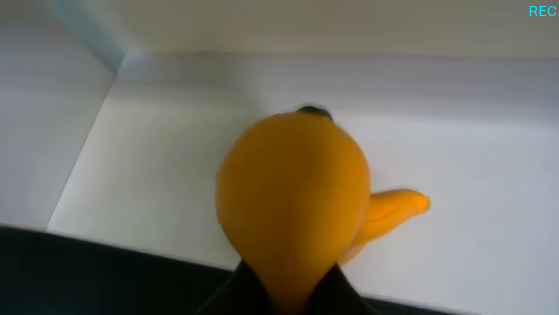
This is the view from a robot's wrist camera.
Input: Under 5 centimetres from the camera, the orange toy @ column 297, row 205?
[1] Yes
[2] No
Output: [2]
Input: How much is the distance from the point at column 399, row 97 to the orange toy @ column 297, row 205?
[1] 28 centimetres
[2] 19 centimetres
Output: [2]
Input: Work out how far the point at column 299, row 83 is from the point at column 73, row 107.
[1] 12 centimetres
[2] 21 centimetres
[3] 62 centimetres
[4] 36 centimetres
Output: [2]
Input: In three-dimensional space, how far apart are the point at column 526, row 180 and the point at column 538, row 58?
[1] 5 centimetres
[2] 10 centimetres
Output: [2]
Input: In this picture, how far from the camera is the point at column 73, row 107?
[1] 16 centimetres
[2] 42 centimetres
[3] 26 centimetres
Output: [3]
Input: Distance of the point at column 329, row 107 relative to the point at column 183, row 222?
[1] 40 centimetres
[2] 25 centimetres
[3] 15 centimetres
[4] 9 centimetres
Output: [3]
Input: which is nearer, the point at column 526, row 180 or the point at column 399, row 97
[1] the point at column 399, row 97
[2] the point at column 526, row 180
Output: [2]
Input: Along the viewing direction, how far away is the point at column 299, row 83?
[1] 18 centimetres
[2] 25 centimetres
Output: [2]
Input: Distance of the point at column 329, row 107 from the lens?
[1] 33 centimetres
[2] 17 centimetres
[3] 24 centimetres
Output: [3]
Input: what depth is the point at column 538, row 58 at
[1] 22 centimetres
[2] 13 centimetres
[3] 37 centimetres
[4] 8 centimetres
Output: [1]
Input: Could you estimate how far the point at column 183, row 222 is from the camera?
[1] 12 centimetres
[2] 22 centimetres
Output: [2]
